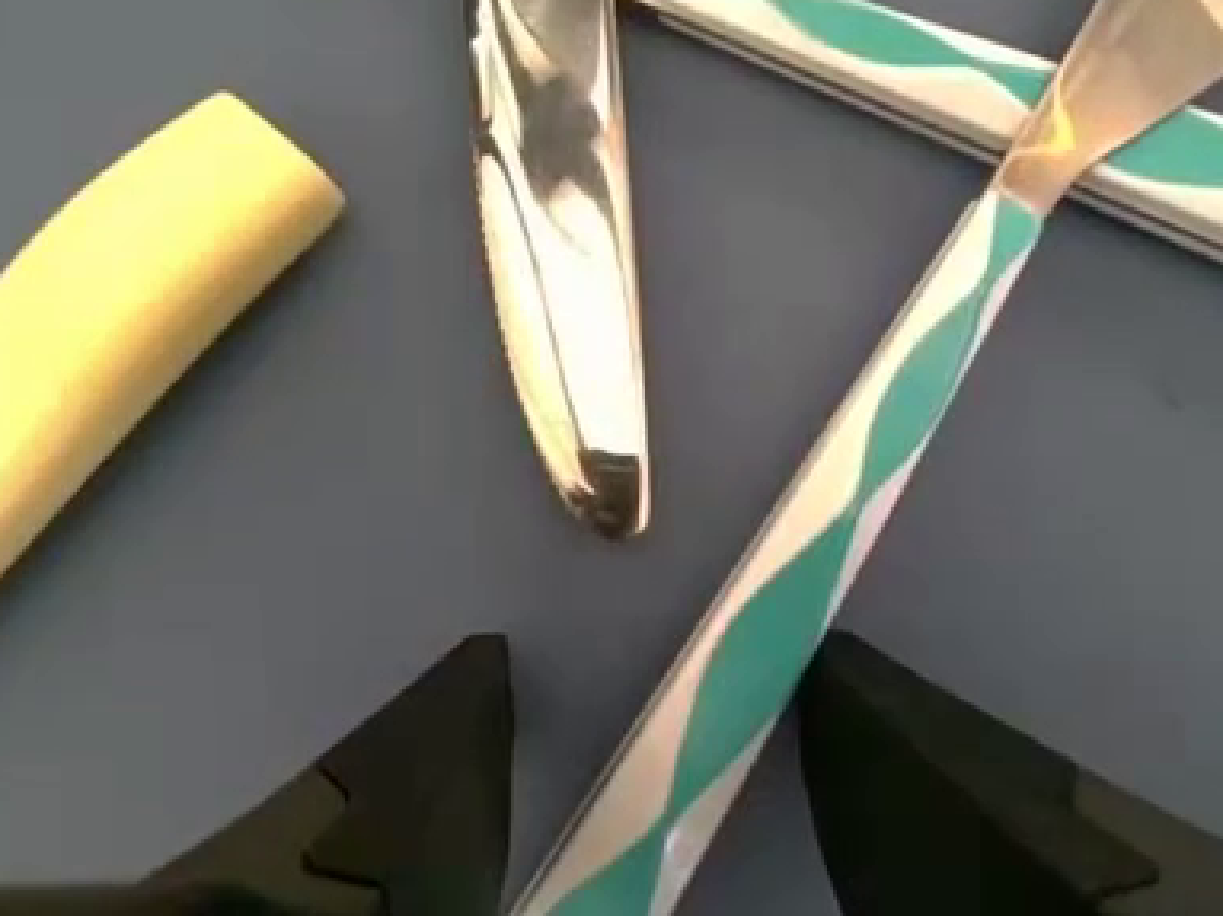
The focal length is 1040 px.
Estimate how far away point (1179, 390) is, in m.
0.102
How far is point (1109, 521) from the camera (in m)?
0.102
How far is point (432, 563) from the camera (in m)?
0.106
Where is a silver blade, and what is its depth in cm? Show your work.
Pixel: (554, 346)
Endpoints: (487, 246), (630, 234)
Size in pixels = sqrt((630 - 487)^2 + (246 - 234)^2) = 144 px
Physical size ≈ 1.4 cm
Distance from the camera = focal length * physical size / size in pixels = 1040 * 1.4 / 144 = 10.1 cm
